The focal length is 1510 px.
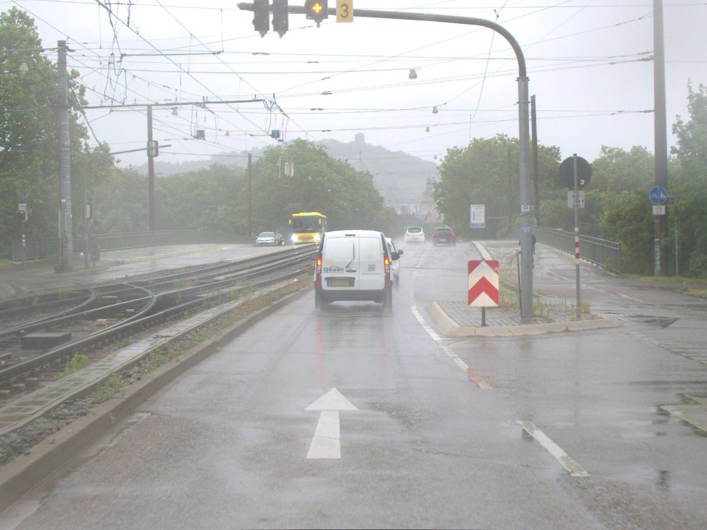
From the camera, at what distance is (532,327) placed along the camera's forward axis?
2480 centimetres

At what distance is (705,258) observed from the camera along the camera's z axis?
5121 centimetres

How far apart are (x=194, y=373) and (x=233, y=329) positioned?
22.1ft

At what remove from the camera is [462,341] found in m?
24.7

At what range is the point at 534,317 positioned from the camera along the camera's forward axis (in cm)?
2461

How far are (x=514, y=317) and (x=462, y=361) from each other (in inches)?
43.7

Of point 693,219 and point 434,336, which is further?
point 693,219

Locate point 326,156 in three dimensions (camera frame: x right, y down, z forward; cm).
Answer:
(-44, -177, 2493)

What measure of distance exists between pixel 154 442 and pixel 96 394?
2.19m

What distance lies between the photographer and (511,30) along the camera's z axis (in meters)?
26.5

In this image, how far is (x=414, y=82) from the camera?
24731 millimetres

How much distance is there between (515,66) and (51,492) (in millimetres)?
16571

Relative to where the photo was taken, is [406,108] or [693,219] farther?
[693,219]

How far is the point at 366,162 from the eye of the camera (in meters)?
26.6

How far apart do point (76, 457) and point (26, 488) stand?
53.5 inches

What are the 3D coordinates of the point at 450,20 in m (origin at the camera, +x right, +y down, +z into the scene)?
(1.69, -4.26, 26.53)

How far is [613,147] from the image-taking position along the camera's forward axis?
80.3 feet

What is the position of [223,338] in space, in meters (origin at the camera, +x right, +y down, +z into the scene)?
(-1.88, 1.05, 21.87)

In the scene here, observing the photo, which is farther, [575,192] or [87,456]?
[575,192]

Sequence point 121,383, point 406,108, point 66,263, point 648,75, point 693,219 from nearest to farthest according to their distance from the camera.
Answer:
point 121,383, point 648,75, point 406,108, point 693,219, point 66,263

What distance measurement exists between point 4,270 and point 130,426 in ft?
220

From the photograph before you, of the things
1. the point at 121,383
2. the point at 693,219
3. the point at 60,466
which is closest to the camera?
the point at 60,466

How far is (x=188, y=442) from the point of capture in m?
11.6
